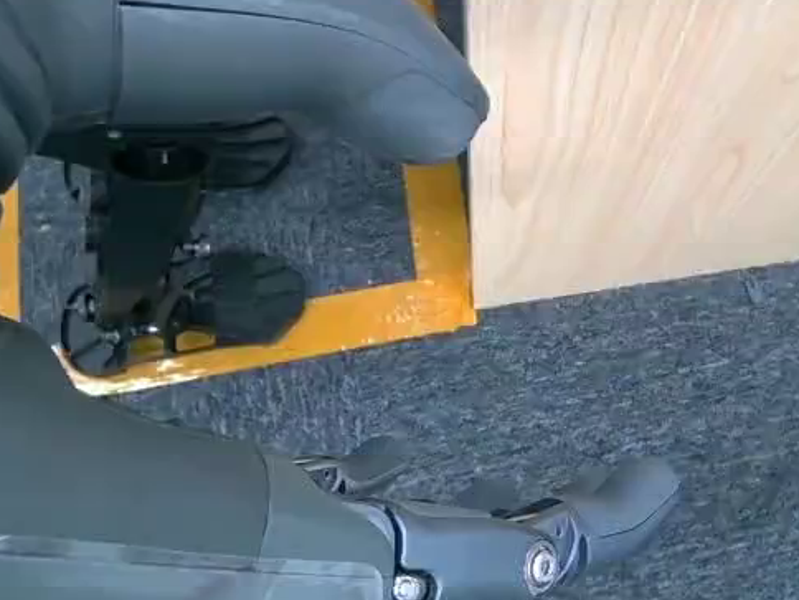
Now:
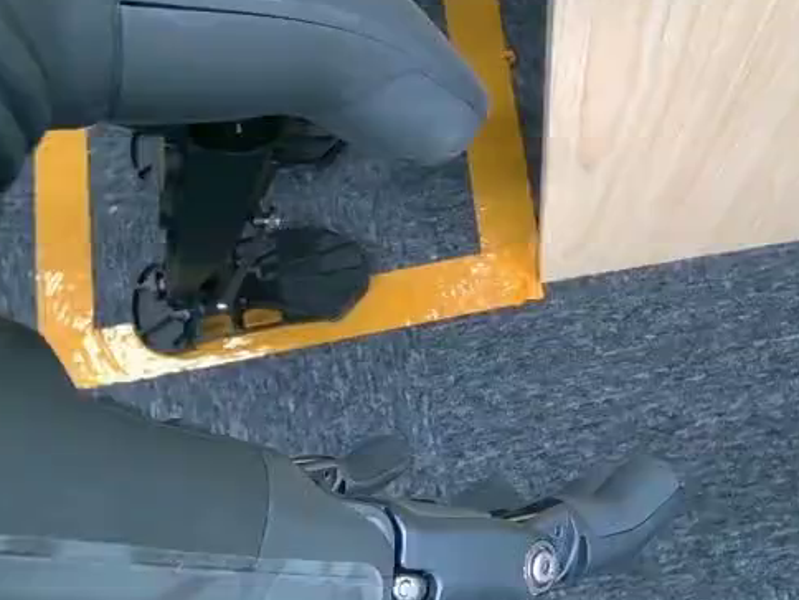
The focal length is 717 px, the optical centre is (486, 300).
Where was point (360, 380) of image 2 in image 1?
[293, 404]
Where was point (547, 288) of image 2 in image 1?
[480, 315]
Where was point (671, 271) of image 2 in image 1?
[600, 300]
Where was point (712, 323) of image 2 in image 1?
[639, 350]
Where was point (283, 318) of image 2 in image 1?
[216, 341]
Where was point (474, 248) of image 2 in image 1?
[410, 275]
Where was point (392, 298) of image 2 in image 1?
[327, 322]
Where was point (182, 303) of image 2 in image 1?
[112, 325]
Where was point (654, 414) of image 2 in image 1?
[583, 438]
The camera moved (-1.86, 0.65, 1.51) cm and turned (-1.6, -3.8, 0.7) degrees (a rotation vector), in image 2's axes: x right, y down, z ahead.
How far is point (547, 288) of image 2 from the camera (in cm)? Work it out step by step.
Same point in image 1: (480, 315)
Lens distortion: small
With the camera's turn undone = (480, 315) rotated by (1.6, 3.8, -0.7) degrees = (528, 295)
Disparity in x = 528 − 547 = -19 px
Pixels from centre = 528 − 486 = 42 px
Depth = (focal length × move right − pixels from centre × move ahead) / disparity = (717 × (-1.86) − 42 × 1.51) / (-19) = (-1333.62 − 63.42) / (-19) = -1397.04 / (-19) = 73.5 cm
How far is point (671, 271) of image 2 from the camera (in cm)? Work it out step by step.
Same point in image 1: (600, 300)
Lens distortion: small
With the camera's turn undone = (600, 300) rotated by (1.6, 3.8, -0.7) degrees = (649, 278)
Disparity in x = 649 − 671 = -22 px
Pixels from centre = 649 − 486 = 163 px
Depth = (focal length × move right − pixels from centre × move ahead) / disparity = (717 × (-1.86) − 163 × 1.51) / (-22) = (-1333.62 − 246.13) / (-22) = -1579.75 / (-22) = 71.8 cm
